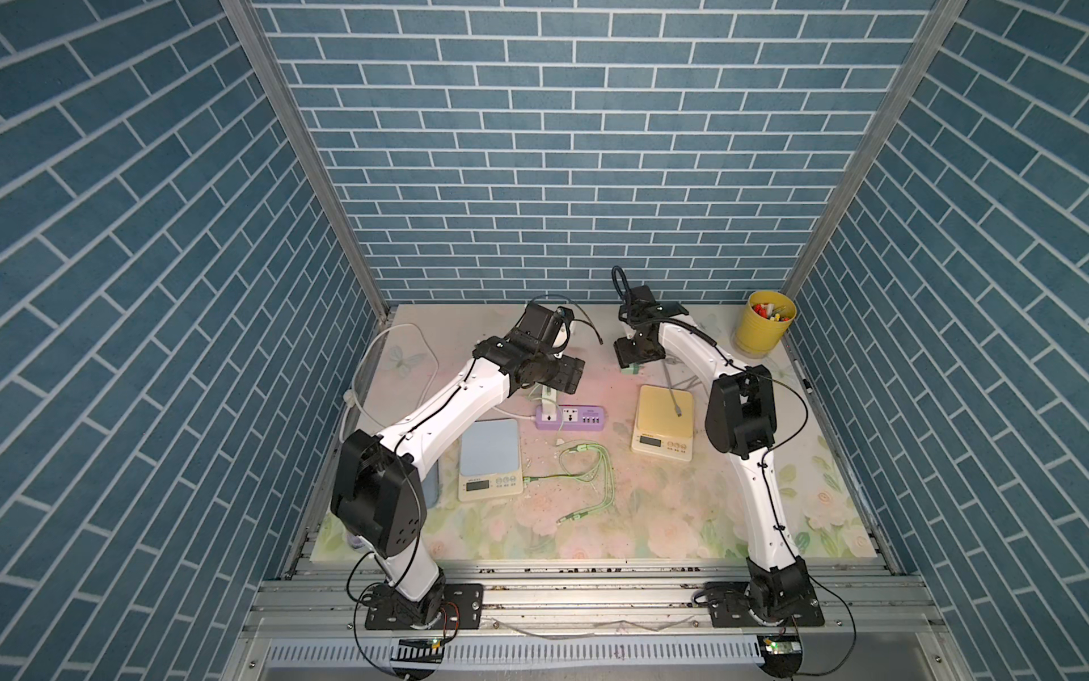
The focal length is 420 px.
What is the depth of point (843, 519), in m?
0.86
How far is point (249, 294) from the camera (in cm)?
74.3
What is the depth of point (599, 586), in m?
0.79
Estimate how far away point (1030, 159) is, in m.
0.59
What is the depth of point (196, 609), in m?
0.64
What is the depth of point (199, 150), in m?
0.64
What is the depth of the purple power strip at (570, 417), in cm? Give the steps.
Endpoints: (535, 417), (606, 417)
Real span ≈ 16.5 cm
Apparent span = 606 − 535 = 71 px
Distance = focal length × real span ÷ apparent span = 420 × 16.5 ÷ 71 = 97.6 cm
